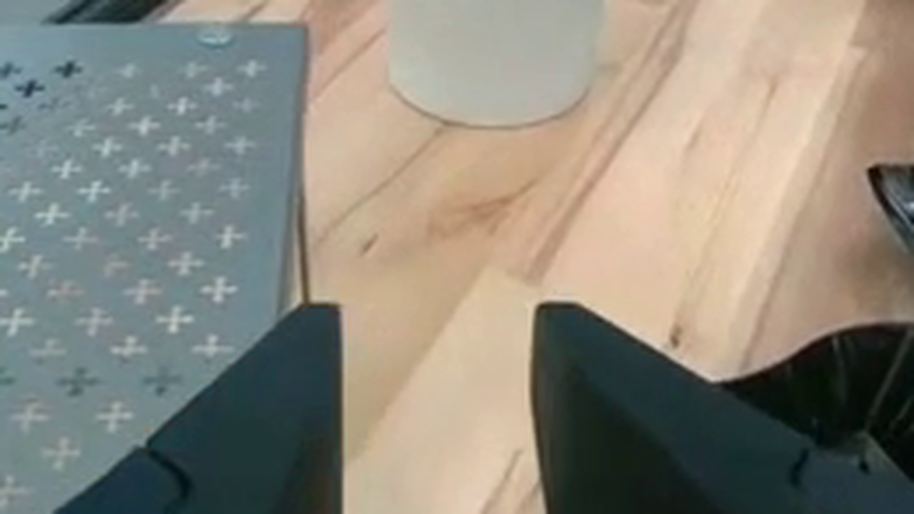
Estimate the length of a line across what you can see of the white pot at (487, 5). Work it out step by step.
Real size ≈ 9.0 cm
Edge pixels: (390, 5), (604, 5)
Size in the image = 604 - 390 = 214 px
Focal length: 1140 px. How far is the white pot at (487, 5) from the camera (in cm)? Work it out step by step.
Depth = focal length × real size / size in the image = 1140 × 9.0 / 214 = 47.9 cm
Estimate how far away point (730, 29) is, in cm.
55.6
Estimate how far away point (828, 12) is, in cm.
56.5
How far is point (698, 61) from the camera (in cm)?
53.4
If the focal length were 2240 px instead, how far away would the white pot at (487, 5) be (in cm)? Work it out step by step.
Depth = focal length × real size / size in the image = 2240 × 9.0 / 214 = 94.2 cm
